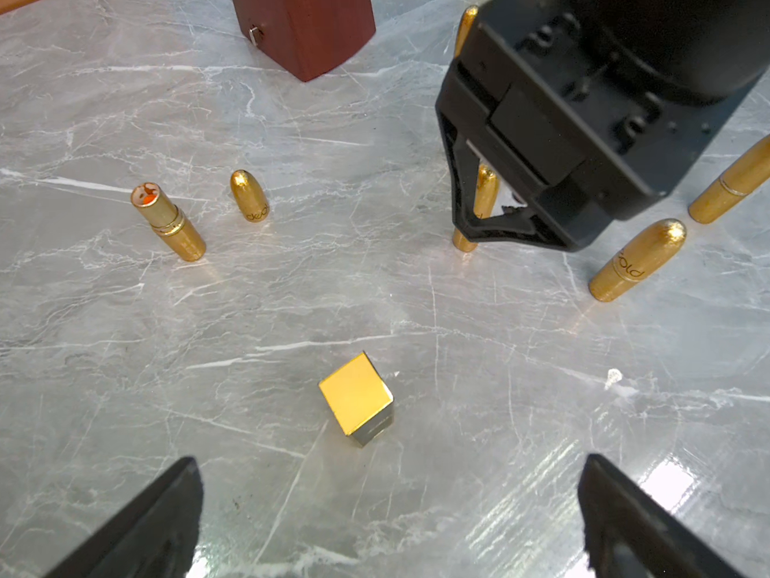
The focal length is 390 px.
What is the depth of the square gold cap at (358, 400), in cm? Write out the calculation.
True size: about 2.2 cm
Opposite edges: (335, 416), (385, 384)
Size in the image = sqrt((385 - 335)^2 + (416 - 384)^2) = 59 px
Depth = focal length * true size / size in the image = 390 * 2.2 / 59 = 14.5 cm
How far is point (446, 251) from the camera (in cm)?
26.7
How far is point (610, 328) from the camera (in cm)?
24.3
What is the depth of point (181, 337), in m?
0.241
